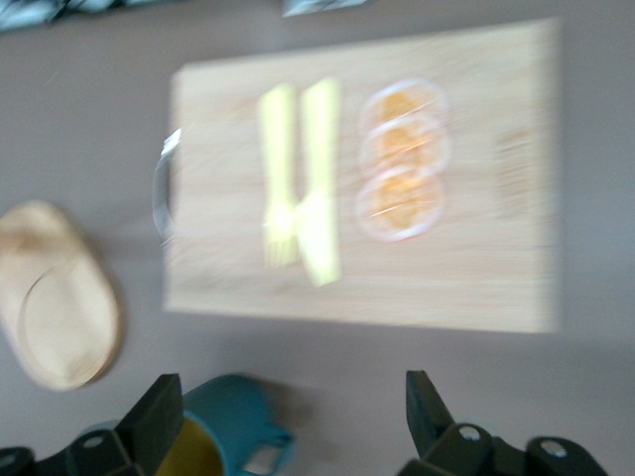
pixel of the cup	(223, 441)
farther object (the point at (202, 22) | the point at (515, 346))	The point at (202, 22)
